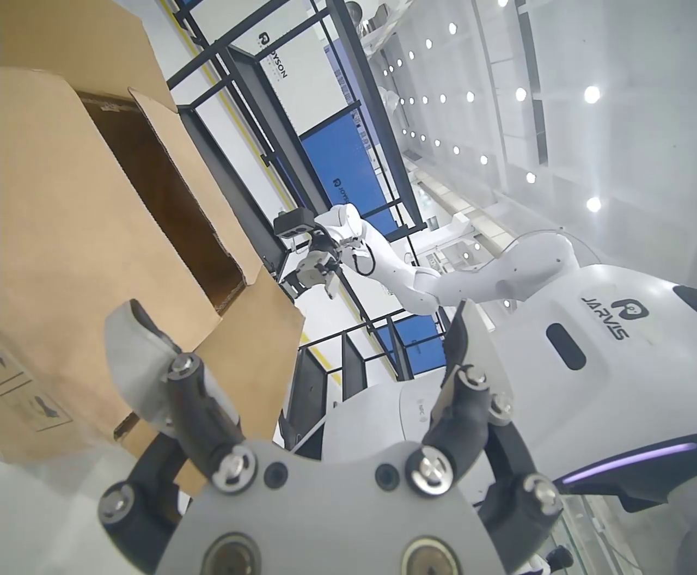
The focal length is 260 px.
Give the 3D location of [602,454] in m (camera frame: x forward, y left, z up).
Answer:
(0.251, -0.289, -0.174)

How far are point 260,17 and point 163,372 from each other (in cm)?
96.1

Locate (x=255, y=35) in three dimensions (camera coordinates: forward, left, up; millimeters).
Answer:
(2164, 692, 2268)

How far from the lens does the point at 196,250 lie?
402mm

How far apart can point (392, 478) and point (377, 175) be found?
3127mm

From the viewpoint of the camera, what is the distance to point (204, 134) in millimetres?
1090

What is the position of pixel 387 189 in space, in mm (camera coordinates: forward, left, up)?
(2931, -618, 1161)

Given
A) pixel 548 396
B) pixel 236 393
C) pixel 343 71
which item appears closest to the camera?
pixel 236 393

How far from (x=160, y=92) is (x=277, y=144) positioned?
557 mm

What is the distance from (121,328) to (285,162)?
88.7cm

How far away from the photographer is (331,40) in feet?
7.119

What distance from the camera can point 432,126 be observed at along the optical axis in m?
5.353

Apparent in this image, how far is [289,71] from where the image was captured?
2300mm

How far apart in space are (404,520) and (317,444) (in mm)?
701

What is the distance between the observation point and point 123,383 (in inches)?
2.77

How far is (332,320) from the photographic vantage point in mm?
2835

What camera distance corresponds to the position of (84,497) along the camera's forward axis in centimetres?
22.9

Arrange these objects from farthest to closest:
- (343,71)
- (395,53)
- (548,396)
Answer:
1. (395,53)
2. (343,71)
3. (548,396)

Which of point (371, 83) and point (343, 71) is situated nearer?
point (371, 83)

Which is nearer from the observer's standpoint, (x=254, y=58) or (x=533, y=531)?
(x=533, y=531)

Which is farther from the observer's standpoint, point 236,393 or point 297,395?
point 297,395

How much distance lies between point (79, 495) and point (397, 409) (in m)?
0.432

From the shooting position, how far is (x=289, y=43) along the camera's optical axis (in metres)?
2.179
